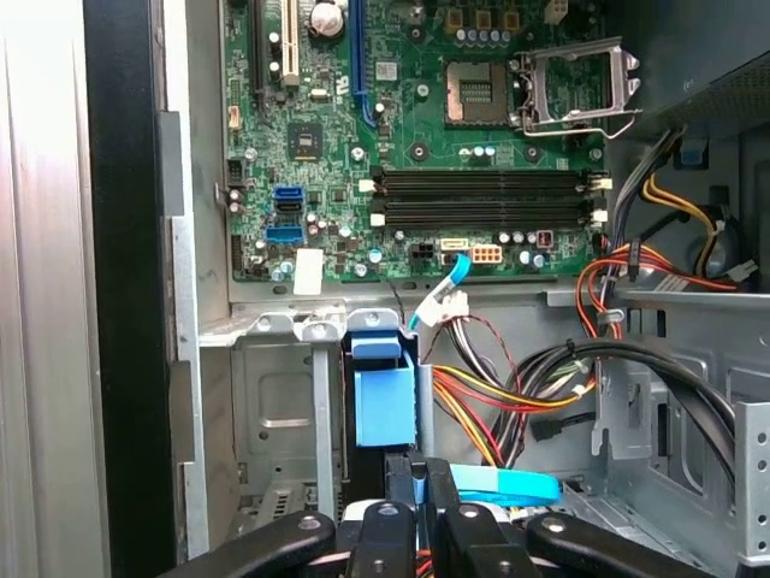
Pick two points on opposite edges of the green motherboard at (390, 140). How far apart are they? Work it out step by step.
True span ~ 24.0 cm
Endpoints: (227, 140), (602, 140)
Span in pixels = 602 - 227 = 375 px
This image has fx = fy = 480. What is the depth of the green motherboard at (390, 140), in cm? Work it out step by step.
Depth = focal length * true span / span in pixels = 480 * 24.0 / 375 = 30.7 cm
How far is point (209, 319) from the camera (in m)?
0.248
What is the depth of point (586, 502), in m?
0.293
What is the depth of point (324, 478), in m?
0.164
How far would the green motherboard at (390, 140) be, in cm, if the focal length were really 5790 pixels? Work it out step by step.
Depth = focal length * true span / span in pixels = 5790 * 24.0 / 375 = 370.6 cm
